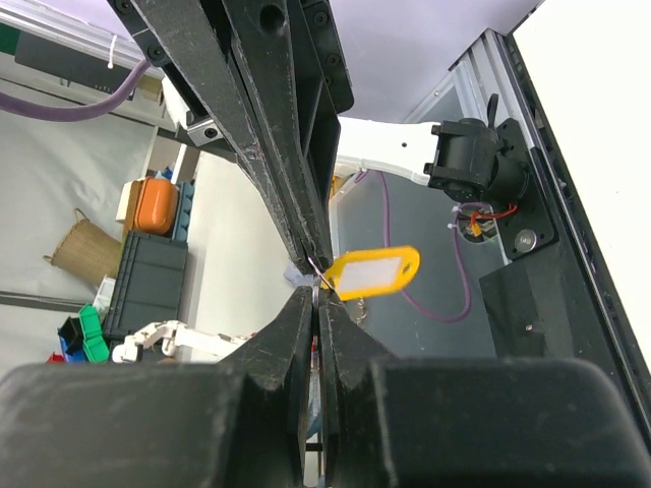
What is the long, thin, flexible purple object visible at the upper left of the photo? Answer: It is a purple cable.
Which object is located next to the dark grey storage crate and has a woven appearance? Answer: A brown basket
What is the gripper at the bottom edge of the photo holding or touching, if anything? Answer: The thin metal ring of a yellow key tag
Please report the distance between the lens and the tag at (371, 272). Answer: Around 14.7 cm.
